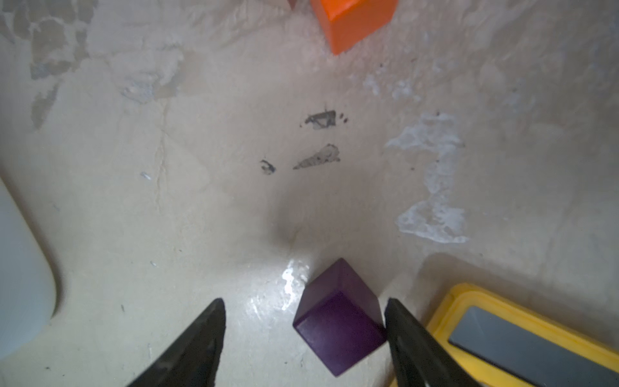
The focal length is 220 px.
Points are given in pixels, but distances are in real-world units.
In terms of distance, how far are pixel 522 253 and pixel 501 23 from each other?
98mm

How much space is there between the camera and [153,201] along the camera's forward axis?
0.449ft

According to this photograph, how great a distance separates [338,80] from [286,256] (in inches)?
3.66

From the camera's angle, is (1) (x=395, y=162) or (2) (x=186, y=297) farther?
(2) (x=186, y=297)

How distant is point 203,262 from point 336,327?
0.089m

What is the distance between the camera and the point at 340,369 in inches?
3.83

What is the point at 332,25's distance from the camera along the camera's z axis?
81mm

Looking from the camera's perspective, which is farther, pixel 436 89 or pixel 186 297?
pixel 186 297

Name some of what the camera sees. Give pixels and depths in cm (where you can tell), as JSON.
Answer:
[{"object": "bin", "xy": [19, 267]}, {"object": "yellow calculator", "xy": [445, 302], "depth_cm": 10.1}, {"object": "table", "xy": [234, 201], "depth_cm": 12.7}, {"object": "purple cube", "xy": [338, 314], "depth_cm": 9.3}]

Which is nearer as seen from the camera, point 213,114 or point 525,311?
point 525,311

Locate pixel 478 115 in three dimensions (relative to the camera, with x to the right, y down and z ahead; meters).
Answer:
(0.079, -0.033, 0.100)

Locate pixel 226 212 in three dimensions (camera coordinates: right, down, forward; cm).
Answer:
(-4.7, 1.1, 12.9)

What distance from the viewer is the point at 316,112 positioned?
0.369 ft

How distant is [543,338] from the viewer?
0.306 ft

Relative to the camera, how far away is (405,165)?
108mm

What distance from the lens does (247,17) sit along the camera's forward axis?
112 mm

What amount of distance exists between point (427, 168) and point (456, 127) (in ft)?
0.070

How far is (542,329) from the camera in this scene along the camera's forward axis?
9.0cm
